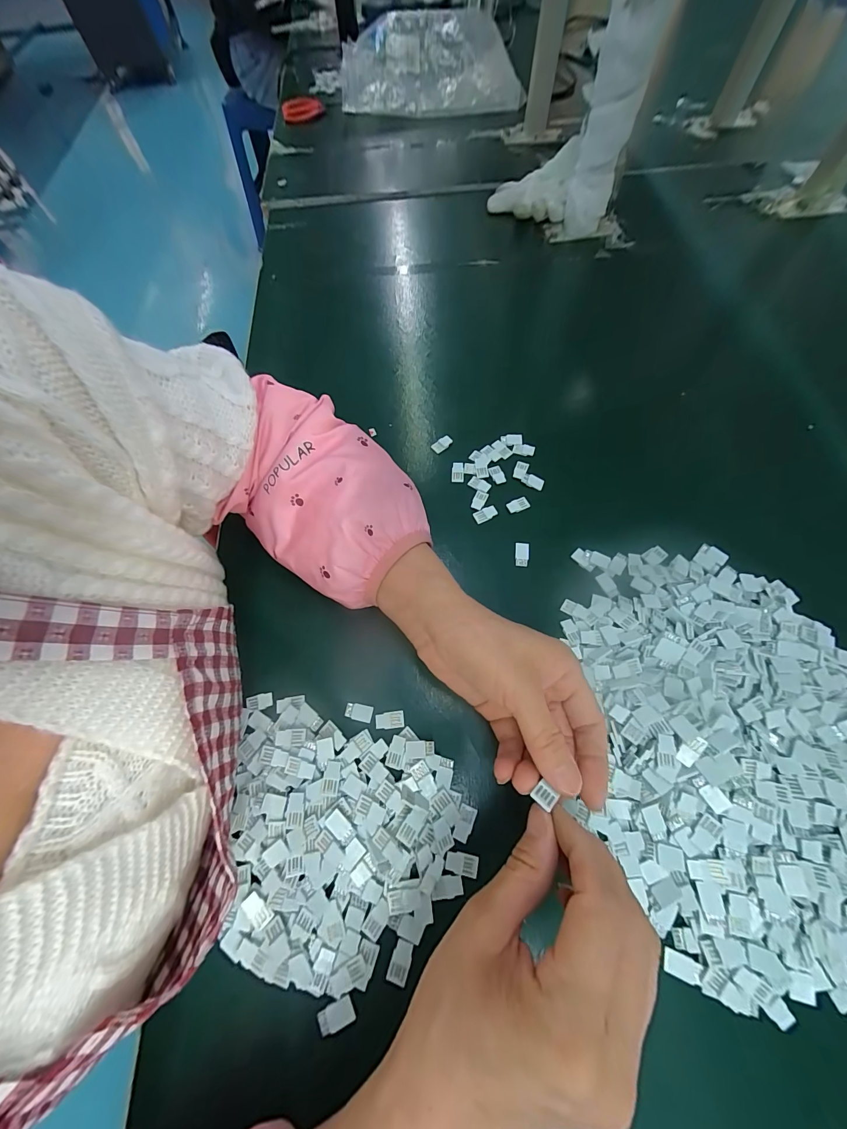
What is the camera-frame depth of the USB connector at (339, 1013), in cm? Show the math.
Opposite edges: (318, 1026), (354, 1007)
Physical size across the line of sight: about 2.3 cm
Size in the image = sqrt((354 - 318)^2 + (1026 - 1007)^2) = 41 px
Focal length: about 370 px
Depth = focal length * physical size / size in the image = 370 * 2.3 / 41 = 20.8 cm
